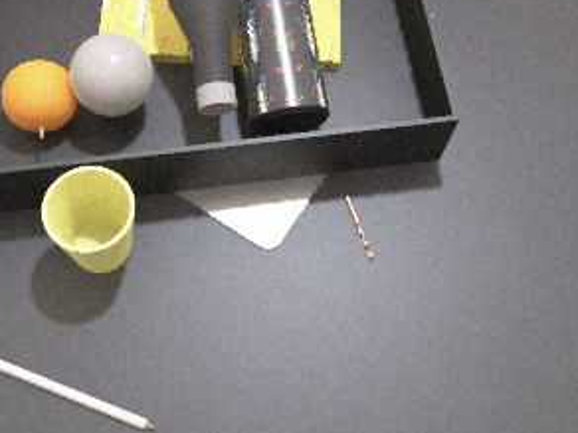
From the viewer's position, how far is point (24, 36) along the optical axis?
78.6cm

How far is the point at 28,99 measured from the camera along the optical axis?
70.3 cm

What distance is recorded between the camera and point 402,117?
78.0 cm

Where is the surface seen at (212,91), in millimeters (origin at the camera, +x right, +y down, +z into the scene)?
(-58, -95, 691)

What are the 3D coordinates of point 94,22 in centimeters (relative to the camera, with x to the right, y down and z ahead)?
(-17.3, -17.2, 79.5)

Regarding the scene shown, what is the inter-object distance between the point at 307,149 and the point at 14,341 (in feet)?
0.870

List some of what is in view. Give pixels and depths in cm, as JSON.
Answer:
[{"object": "can", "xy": [280, 56], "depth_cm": 71.3}, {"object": "pencil", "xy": [62, 390], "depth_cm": 68.0}, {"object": "cup", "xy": [92, 216], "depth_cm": 72.4}]

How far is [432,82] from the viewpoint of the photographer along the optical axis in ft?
2.439

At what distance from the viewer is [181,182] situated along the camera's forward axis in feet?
2.395

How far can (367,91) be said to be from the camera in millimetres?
787

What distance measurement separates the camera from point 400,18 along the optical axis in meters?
0.813

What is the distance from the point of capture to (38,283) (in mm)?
714
